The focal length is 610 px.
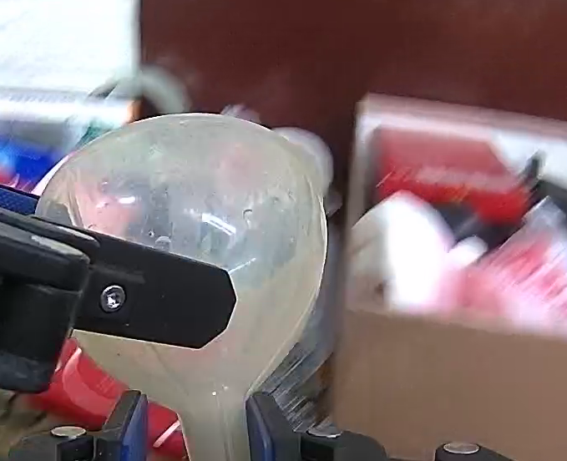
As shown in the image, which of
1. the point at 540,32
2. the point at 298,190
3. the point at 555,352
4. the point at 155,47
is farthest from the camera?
the point at 155,47

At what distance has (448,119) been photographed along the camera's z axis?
0.506 m

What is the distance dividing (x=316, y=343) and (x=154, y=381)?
0.233 m

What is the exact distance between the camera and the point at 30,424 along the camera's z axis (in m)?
0.321

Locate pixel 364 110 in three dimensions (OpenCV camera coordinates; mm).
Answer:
(66, -96, 493)

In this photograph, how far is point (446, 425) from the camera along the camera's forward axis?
27.5 centimetres

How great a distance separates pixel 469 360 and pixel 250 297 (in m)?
0.159

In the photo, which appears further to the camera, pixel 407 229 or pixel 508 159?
pixel 508 159

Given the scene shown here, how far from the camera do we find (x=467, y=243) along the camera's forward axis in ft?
1.194

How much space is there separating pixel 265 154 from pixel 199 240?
24 millimetres

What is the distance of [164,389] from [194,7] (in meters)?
0.451

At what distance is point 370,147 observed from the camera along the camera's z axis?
465 mm

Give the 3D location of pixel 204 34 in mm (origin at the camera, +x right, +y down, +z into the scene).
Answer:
(-66, -170, 521)

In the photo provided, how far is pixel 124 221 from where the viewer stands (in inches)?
5.02

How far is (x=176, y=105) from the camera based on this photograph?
1.722ft

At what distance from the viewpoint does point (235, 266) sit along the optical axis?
0.128m

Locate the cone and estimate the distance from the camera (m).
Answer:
[199, 216], 0.128 m

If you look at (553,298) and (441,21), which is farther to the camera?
(441,21)
